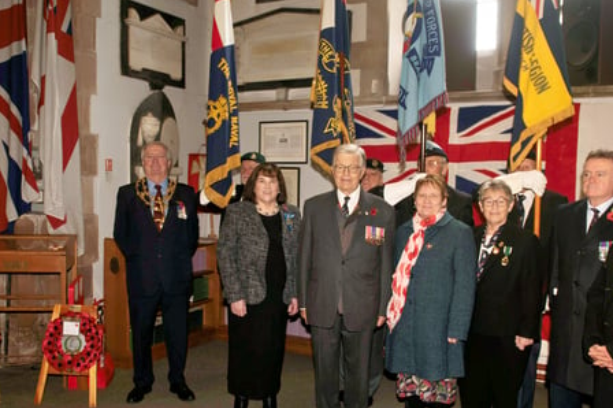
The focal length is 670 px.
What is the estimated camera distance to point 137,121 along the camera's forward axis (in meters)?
5.47

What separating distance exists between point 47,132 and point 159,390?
6.85ft

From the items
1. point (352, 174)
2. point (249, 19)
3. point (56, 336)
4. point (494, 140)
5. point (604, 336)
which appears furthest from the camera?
point (249, 19)

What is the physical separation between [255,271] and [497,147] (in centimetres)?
241

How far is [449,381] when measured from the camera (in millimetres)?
3131

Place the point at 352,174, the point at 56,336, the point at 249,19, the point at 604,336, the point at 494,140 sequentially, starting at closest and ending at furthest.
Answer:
the point at 604,336 < the point at 352,174 < the point at 56,336 < the point at 494,140 < the point at 249,19

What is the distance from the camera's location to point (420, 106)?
13.5ft

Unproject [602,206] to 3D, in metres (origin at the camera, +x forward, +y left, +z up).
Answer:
(2.87, -1.26, -0.01)

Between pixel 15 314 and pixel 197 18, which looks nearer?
pixel 15 314

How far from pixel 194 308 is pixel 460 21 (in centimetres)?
321

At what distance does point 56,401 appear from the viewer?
402 centimetres

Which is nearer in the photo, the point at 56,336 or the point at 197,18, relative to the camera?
the point at 56,336

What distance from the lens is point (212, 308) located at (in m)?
5.90

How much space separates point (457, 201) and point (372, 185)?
76 cm

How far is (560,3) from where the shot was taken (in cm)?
491

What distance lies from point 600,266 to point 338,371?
4.38 feet

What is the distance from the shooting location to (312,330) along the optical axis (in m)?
3.29

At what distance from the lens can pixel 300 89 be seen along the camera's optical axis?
5.90 m

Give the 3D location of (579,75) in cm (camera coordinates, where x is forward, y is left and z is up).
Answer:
(468, -188, 88)

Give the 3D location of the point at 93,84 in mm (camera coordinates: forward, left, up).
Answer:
(5091, 1620, 909)

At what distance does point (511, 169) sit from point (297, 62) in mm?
2590

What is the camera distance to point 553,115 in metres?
3.63

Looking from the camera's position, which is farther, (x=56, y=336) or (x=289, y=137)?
(x=289, y=137)
